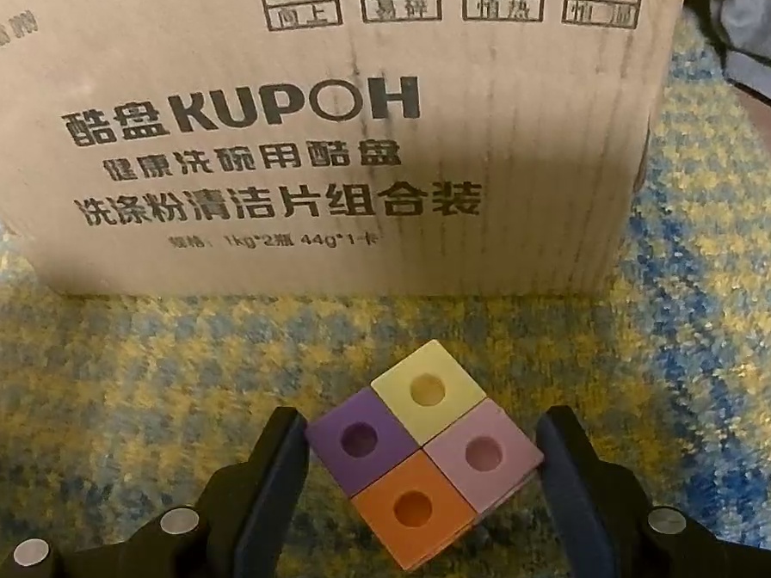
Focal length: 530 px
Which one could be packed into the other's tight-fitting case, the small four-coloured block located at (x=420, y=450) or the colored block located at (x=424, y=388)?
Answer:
the colored block
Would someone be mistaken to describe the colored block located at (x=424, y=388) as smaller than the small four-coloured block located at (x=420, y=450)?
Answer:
no
